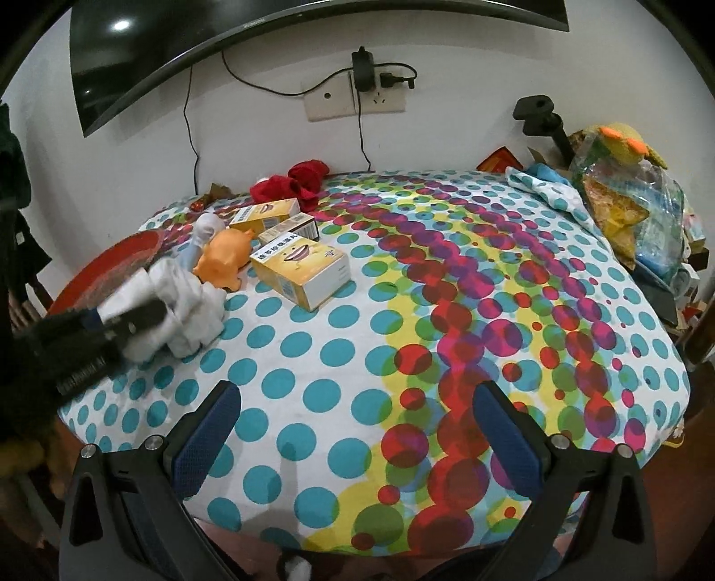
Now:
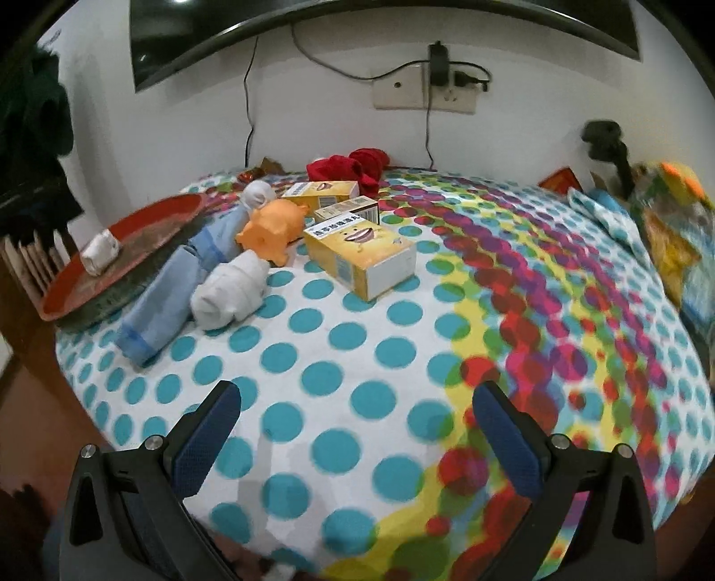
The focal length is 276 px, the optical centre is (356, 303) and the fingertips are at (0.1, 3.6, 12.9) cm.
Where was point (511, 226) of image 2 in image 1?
[446, 216]
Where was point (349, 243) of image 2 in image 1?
[288, 262]
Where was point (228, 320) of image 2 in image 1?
[196, 347]
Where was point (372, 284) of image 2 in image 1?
[310, 296]
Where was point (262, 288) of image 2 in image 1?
[221, 313]
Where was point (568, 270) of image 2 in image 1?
[502, 250]
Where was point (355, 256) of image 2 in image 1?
[293, 274]
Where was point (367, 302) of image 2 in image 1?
[310, 312]
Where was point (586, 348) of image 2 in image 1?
[520, 322]
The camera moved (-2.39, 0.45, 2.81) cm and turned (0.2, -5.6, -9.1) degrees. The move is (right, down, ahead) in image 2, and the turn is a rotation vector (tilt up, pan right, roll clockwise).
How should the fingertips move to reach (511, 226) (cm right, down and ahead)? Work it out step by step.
Same point in image 1: (446, 216)
Lens distortion: too large to triangulate
Depth by eye: about 27.5 cm
Right of the camera: about 18.1 cm
Down from the camera: about -9.0 cm
From the fingertips = (right, down, depth) - fingertips = (18.1, -9.0, 27.5) - (0.1, 3.6, 12.9) = (18.0, -12.6, 14.6) cm
Is that point where the fingertips would close? no
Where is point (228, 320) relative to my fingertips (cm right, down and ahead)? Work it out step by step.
Same point in image 1: (196, 347)
Lens distortion: too large to triangulate
Depth by eye: about 18.3 cm
Right of the camera: about -9.2 cm
Down from the camera: about 1.2 cm
From the fingertips = (right, down, depth) - fingertips = (-9.2, 1.2, 18.3) - (0.1, 3.6, 12.9) = (-9.3, -2.4, 5.4) cm
Is that point where the fingertips would close? no
